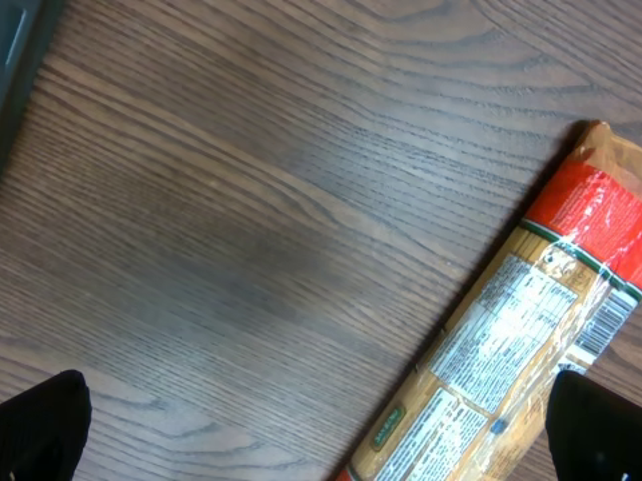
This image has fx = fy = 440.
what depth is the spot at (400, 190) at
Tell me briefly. About 25.3 centimeters.
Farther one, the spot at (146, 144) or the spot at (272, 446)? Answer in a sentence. That's the spot at (272, 446).
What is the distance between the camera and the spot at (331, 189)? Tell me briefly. 25.1 centimeters, roughly.
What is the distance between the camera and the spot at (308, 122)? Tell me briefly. 24.3 centimeters from the camera.
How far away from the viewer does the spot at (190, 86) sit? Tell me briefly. Somewhere near 23.6 centimeters.
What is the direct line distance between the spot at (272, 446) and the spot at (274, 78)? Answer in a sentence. It's about 22.7 centimeters.
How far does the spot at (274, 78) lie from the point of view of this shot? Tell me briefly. 23.8 centimeters from the camera.
